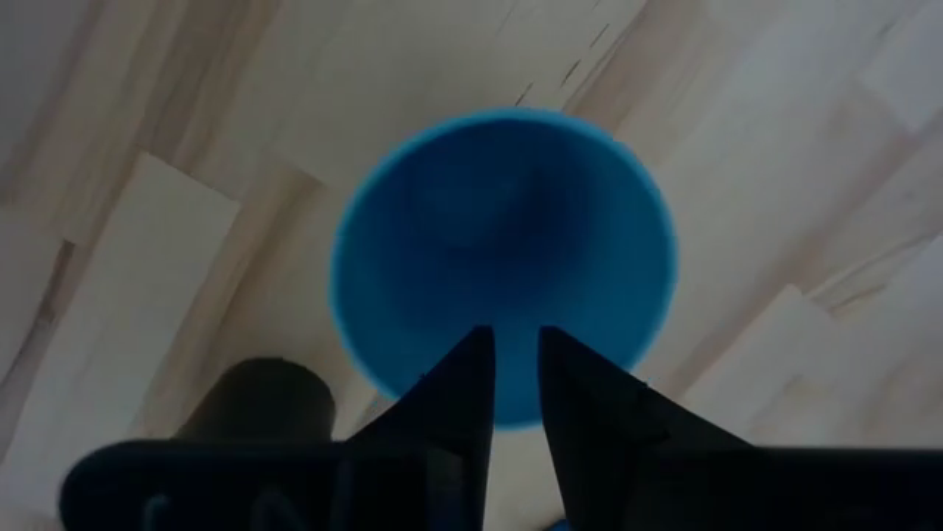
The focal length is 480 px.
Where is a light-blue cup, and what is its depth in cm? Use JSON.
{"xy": [506, 233], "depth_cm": 20.0}
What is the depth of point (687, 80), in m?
0.199
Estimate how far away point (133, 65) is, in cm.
17.8
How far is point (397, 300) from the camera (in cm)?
14.1
